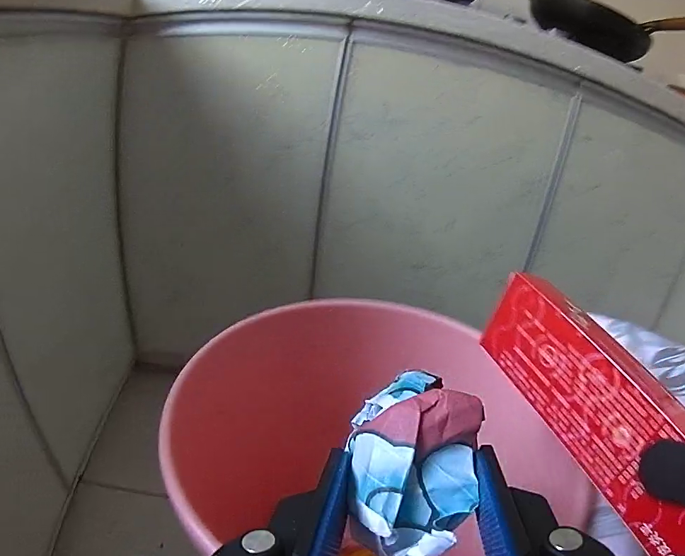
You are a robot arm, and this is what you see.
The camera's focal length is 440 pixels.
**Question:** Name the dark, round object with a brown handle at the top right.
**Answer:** A frying pan

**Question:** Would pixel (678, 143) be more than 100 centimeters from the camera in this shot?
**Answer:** no

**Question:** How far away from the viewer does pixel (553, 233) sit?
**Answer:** About 75.0 centimeters from the camera.

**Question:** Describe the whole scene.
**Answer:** A gripper holds a crumpled piece of blue, white and dusky red paper or wrapper over a round pink container on a tiled floor. A red box with pale printing is at the right, in front of something shiny and silvery. Pale greenish tiled walls stand behind, topped by a ledge with a dark pan on it.

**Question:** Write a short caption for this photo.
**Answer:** Gripper holding crumpled paper over a bin

